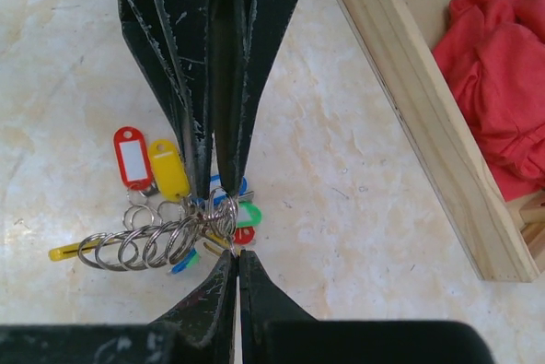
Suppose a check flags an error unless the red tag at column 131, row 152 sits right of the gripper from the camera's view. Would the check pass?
No
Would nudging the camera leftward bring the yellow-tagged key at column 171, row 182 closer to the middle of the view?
Yes
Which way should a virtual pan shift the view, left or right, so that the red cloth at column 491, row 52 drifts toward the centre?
Right
